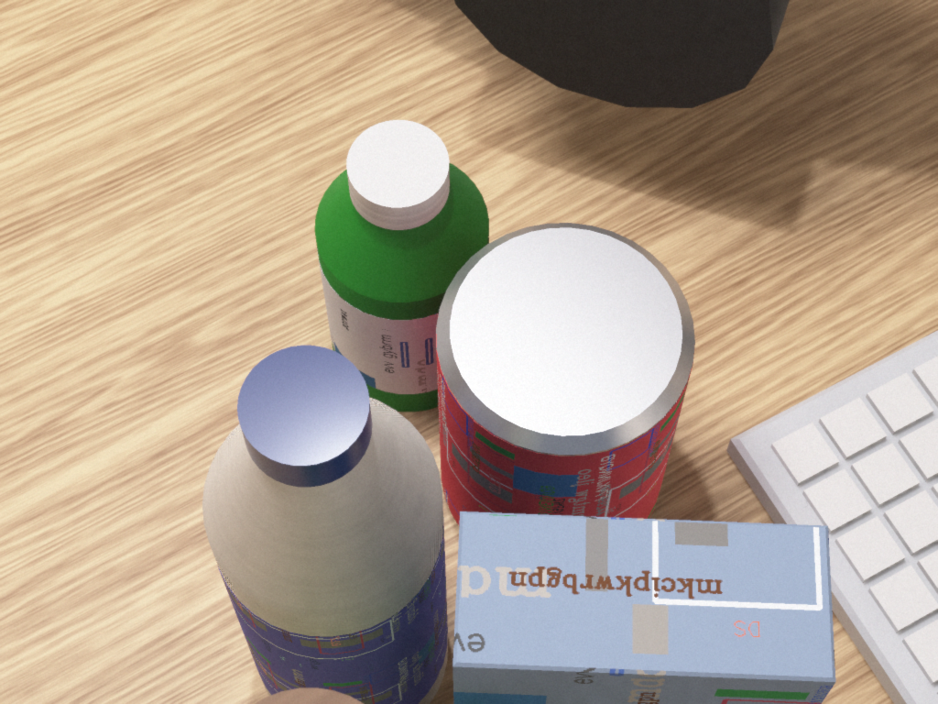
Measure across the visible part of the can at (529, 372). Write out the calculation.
Physical size ≈ 7.2 cm
Edge pixels: (437, 376), (690, 367)
Size in pixels = sqrt((690 - 437)^2 + (376 - 367)^2) = 253 px
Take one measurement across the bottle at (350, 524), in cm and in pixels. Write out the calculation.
Physical size ≈ 6.0 cm
Edge pixels: (205, 530), (443, 521)
Size in pixels = sqrt((443 - 205)^2 + (530 - 521)^2) = 238 px
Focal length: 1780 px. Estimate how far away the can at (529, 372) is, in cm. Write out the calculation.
Depth = focal length * physical size / size in pixels = 1780 * 7.2 / 253 = 50.7 cm
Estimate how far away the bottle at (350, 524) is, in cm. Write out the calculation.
Depth = focal length * physical size / size in pixels = 1780 * 6.0 / 238 = 44.9 cm
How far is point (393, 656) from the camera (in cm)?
49.4
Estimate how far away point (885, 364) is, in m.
0.61
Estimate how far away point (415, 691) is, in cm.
54.1
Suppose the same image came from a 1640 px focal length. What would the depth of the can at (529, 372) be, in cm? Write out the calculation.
Depth = focal length * physical size / size in pixels = 1640 * 7.2 / 253 = 46.7 cm
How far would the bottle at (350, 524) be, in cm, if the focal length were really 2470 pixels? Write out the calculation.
Depth = focal length * physical size / size in pixels = 2470 * 6.0 / 238 = 62.3 cm
